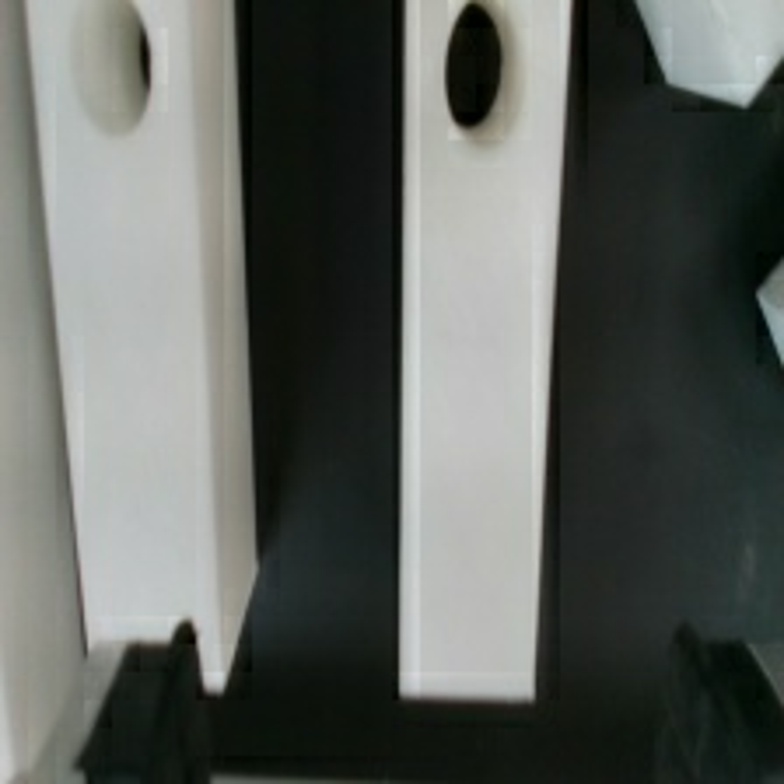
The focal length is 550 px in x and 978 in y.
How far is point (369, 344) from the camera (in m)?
0.14
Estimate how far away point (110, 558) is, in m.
0.12
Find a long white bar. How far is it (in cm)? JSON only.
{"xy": [484, 204], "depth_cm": 10.7}
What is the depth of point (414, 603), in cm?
12.0
